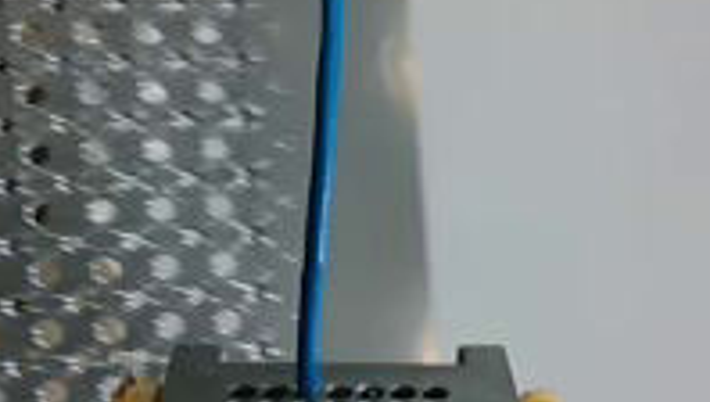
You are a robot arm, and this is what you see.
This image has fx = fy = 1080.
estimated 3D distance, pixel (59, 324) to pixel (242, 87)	10 cm
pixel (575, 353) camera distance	39 cm
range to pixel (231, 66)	38 cm
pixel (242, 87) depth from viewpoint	37 cm
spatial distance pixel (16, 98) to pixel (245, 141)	8 cm
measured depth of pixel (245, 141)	37 cm
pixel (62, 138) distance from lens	36 cm
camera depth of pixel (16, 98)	36 cm
